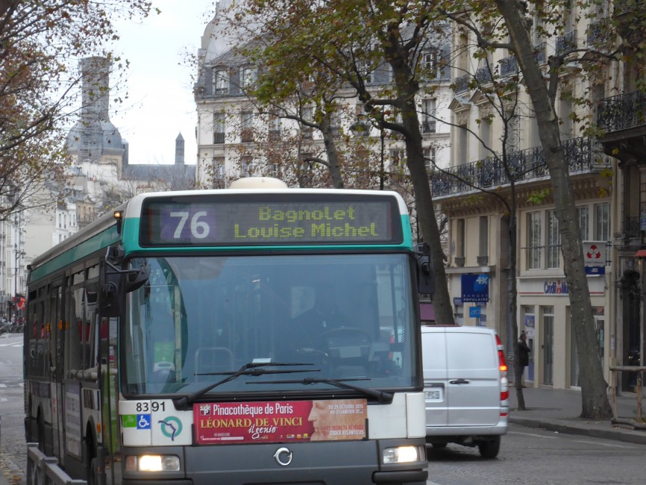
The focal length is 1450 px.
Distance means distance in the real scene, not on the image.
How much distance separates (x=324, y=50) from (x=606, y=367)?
1525cm

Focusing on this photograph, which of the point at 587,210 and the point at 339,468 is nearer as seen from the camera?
the point at 339,468

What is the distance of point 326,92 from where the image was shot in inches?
1414

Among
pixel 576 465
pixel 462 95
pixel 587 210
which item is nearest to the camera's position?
pixel 576 465

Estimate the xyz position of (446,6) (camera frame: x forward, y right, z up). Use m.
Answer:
(28.32, 2.42, 4.62)

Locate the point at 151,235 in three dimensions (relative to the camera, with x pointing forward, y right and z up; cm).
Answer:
(1068, -126, 5)

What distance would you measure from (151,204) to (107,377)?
56.6 inches

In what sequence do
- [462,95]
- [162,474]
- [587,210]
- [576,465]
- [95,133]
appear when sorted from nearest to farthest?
[162,474] < [576,465] < [95,133] < [587,210] < [462,95]

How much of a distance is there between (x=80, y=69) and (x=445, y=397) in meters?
17.5

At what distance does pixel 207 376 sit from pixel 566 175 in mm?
19848

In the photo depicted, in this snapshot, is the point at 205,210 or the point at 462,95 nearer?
the point at 205,210

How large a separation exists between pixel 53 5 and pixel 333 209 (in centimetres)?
1897

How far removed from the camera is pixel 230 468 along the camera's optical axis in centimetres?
1026

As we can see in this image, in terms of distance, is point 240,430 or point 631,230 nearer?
point 240,430

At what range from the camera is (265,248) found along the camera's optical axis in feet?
35.4

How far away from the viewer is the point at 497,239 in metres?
51.5

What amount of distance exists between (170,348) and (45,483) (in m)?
2.84

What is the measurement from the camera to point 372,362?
10.6 metres

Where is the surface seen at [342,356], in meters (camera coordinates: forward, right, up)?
(10.57, 0.14, -0.83)

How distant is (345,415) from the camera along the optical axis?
10444 mm

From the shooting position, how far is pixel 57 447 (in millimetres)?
15947

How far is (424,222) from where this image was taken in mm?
38233

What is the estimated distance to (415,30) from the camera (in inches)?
1364
